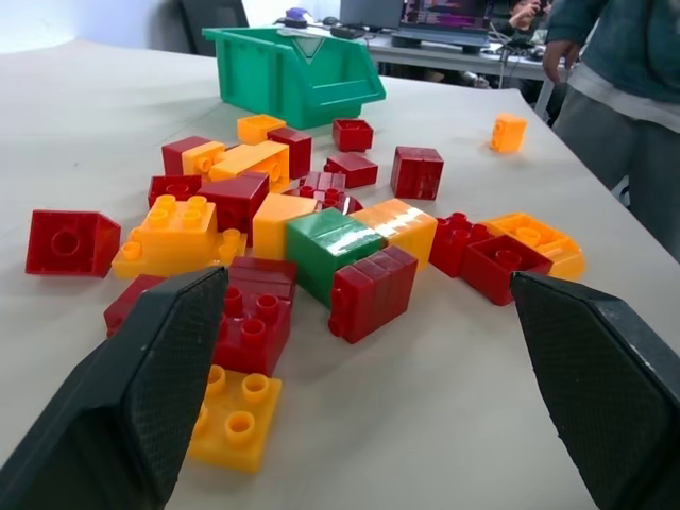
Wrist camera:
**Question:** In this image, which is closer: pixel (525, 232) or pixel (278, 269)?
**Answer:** Pixel (278, 269).

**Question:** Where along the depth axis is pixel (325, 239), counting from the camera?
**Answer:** 0.188 m.

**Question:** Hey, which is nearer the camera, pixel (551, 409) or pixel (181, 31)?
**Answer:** Pixel (551, 409).

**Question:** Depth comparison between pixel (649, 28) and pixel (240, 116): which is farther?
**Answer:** Pixel (649, 28).

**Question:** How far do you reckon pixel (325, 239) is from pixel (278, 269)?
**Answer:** 0.025 m.

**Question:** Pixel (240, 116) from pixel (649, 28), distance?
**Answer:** 0.840 m.

